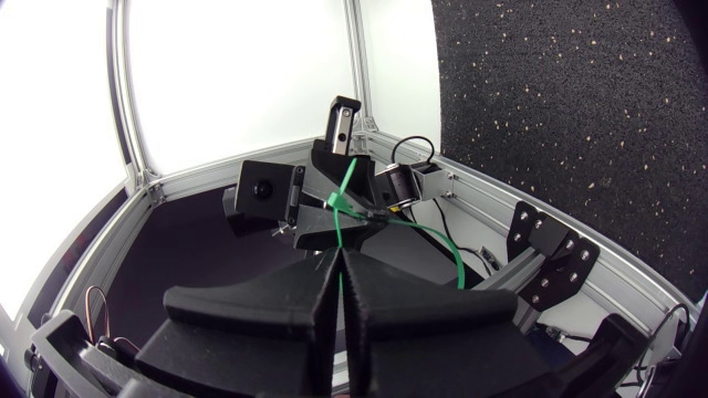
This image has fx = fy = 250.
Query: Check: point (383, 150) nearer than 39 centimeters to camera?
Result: No
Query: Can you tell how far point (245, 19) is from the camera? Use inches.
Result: Approximately 23.1 inches
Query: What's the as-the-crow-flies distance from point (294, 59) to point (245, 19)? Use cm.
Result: Approximately 20.8 centimeters
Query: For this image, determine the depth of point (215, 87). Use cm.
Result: Approximately 63.4 centimeters
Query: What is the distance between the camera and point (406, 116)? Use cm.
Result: Approximately 61.6 centimeters
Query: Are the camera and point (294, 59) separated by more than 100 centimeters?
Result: No
